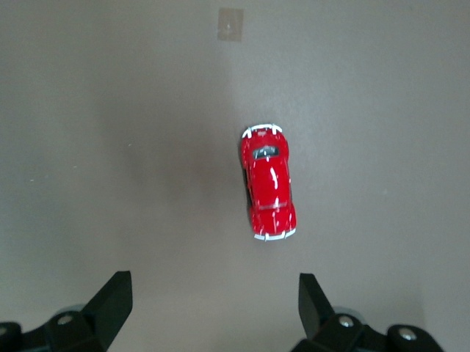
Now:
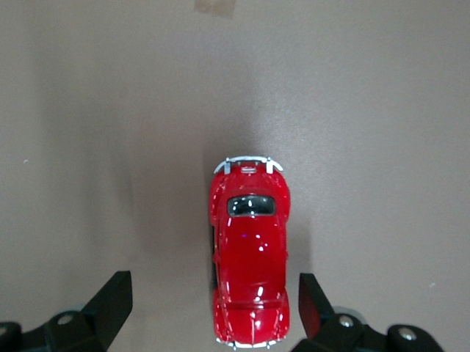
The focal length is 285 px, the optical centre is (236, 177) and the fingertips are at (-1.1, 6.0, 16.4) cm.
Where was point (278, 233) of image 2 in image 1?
[283, 167]
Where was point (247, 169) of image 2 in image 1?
[261, 133]
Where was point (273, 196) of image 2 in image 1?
[277, 147]
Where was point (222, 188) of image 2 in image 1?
[248, 145]
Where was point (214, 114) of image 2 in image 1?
[237, 102]
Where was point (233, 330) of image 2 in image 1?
[263, 226]
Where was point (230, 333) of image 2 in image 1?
[262, 227]
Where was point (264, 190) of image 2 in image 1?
[271, 144]
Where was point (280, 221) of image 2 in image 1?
[283, 160]
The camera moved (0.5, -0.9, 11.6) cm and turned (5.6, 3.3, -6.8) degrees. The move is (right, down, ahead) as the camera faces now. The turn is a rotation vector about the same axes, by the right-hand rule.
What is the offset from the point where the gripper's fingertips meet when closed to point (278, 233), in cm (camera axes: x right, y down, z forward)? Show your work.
Match in image 1: (283, 167)
Lens distortion: small
Corrected for the turn = (283, 167) rotated by (-5.6, -3.3, 6.8) degrees = (266, 199)
Parallax in y = 199 - 233 = -34 px
Pixels from centre = 199 - 177 = 22 px
Depth = (focal length * move down - pixels from centre * move ahead) / parallax = (285 * (-0.9) - 22 * 11.6) / (-34) = (-256.5 - 255.2) / (-34) = -511.7 / (-34) = 15.0 cm
Right of the camera = (x - centre x) * depth / focal length = (278 - 236) * 15.0 / 285 = 2.2 cm
Down from the camera = (y - centre y) * depth / focal length = (233 - 177) * 15.0 / 285 = 2.9 cm
Offset = (right, down, depth) - fingertips = (2.2, 2.9, 15.0) - (-1.1, 6.0, 16.4) = (3.3, -3.1, -1.4) cm
Between the fingers? no
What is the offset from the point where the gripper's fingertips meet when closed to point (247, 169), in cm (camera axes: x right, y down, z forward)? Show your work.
Match in image 1: (261, 133)
Lens distortion: small
Corrected for the turn = (261, 133) rotated by (-5.6, -3.3, 6.8) degrees = (248, 163)
Parallax in y = 163 - 169 = -6 px, too small to triangulate
Depth: about 15.2 cm
Right of the camera = (x - centre x) * depth / focal length = (247 - 236) * 15.2 / 285 = 0.6 cm
Down from the camera = (y - centre y) * depth / focal length = (169 - 177) * 15.2 / 285 = -0.4 cm
Offset = (right, down, depth) - fingertips = (0.6, -0.4, 15.2) - (-1.1, 6.0, 16.4) = (1.7, -6.4, -1.2) cm
Between the fingers? no
